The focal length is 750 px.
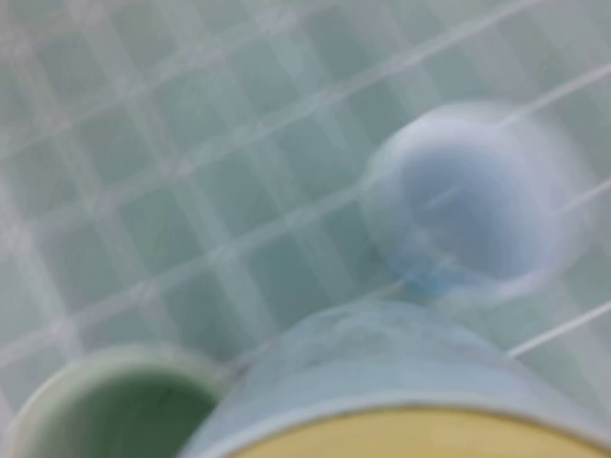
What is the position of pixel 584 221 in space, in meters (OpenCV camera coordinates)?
(0.132, -0.003, 0.366)

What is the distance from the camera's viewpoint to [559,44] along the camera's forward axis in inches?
15.26

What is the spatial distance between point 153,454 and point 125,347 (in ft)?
0.20

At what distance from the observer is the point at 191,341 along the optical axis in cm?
34.8

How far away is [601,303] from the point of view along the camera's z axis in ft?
1.17

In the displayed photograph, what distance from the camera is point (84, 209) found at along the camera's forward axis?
1.191 ft

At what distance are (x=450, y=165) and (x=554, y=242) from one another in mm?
61

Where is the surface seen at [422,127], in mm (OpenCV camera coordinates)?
(58, -50, 377)

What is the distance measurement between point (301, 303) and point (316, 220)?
0.04m

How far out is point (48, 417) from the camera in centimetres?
24.8

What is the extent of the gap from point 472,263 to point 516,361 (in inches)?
1.93

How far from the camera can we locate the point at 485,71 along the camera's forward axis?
0.38 metres

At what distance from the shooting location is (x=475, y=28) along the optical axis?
0.39 metres

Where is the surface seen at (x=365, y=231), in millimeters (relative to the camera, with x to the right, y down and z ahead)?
(29, 1, 363)

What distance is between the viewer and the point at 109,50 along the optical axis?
382 millimetres

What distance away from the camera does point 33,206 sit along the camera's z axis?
362 mm

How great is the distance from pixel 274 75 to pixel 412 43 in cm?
7.2

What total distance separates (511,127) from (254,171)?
0.13 m
